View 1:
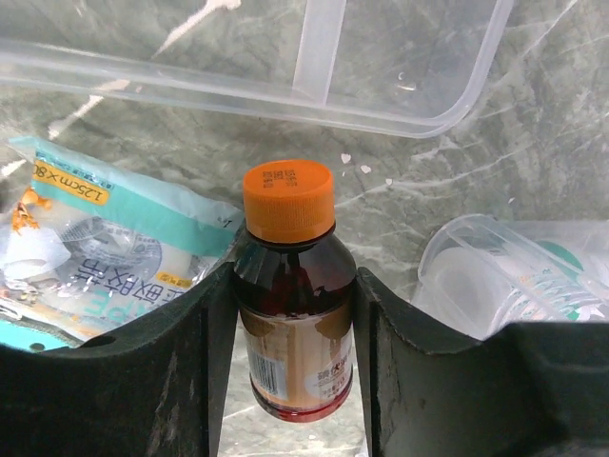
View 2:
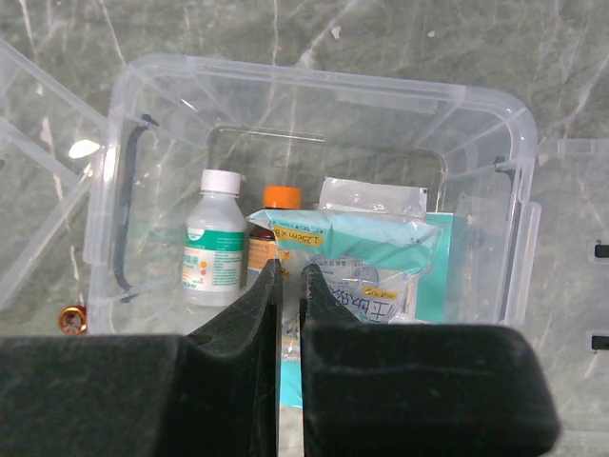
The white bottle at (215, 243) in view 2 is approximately 4.1 centimetres in width.
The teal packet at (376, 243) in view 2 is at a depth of 15.2 centimetres.
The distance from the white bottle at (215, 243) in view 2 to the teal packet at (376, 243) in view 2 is 14.9 centimetres.
